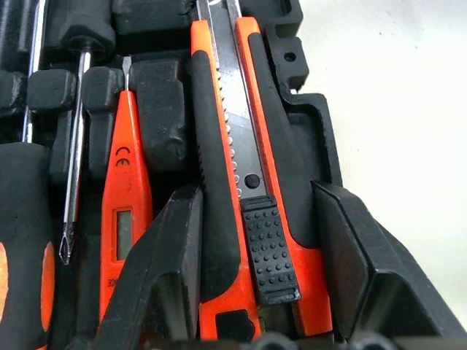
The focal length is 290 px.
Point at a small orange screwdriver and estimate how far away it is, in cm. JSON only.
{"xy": [127, 200], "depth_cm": 9.8}
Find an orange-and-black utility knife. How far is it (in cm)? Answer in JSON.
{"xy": [263, 271], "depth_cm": 8.5}
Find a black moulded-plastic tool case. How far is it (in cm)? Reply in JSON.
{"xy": [380, 294], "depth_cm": 6.2}
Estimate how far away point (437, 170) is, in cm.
12.7
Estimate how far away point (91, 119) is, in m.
0.110
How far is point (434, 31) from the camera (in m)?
0.151
